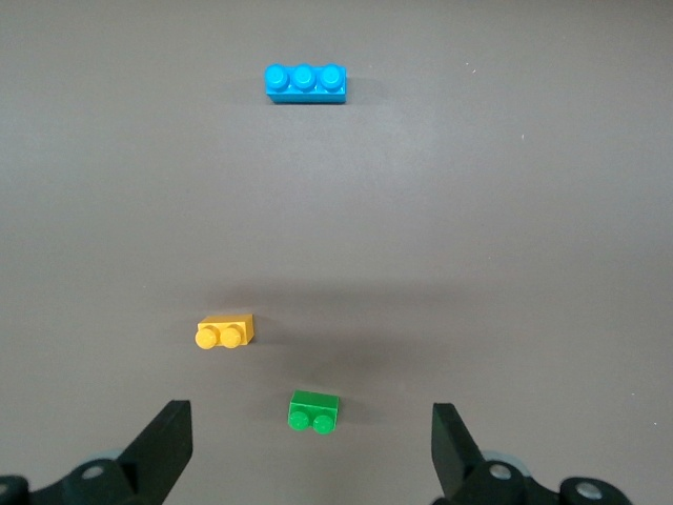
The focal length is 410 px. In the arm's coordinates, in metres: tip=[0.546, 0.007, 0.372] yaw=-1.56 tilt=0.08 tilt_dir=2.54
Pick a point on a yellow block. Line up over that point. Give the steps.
Yellow block: at (229, 331)
Spot straight below the gripper: (345, 259)
Gap right in the picture ≈ -0.143 m
Gap up in the picture ≈ -0.078 m
Picture right, in the arm's axes = (cos(yaw), sin(yaw)) = (cos(-1.56), sin(-1.56)) = (0.011, -1.000)
Picture up, in the arm's axes = (-sin(yaw), cos(yaw)) = (1.000, 0.011)
Move = gap right * picture right + gap up * picture up = -0.143 * (0.011, -1.000) + (-0.078) * (1.000, 0.011) = (-0.080, 0.142) m
Target = tip + move = (0.546, 0.007) + (-0.080, 0.142) = (0.466, 0.149) m
Length of the move = sqrt((-0.080)^2 + 0.142^2) = 0.163 m
Lined up before the move (within 0.02 m)? 0.163 >= 0.02, so no
